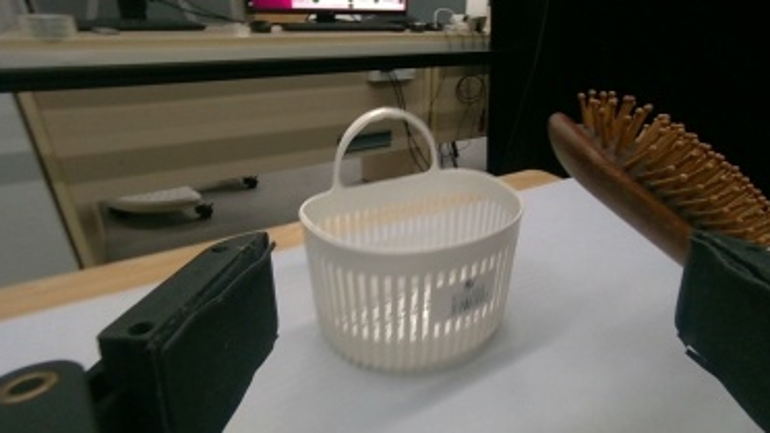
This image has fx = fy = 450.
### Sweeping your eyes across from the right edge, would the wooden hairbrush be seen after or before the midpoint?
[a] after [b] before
[b] before

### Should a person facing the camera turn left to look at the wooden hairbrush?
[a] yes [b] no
[a] yes

